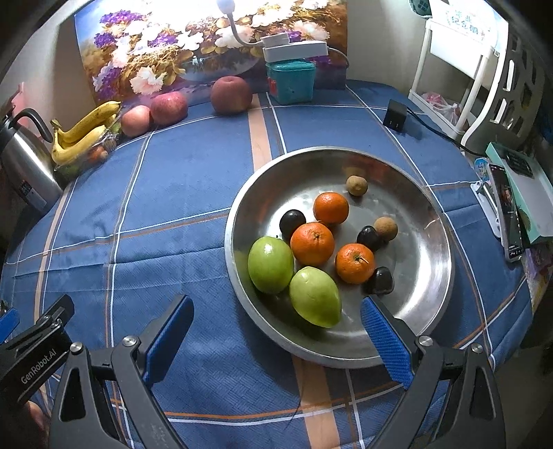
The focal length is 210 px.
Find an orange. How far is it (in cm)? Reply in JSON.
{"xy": [311, 242], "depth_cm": 17.4}
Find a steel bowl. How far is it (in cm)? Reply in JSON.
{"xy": [419, 259], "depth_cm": 19.2}
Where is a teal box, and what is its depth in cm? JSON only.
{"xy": [290, 78], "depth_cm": 29.4}
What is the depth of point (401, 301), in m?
0.174
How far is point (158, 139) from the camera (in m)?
0.313
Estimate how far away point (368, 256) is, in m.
0.169
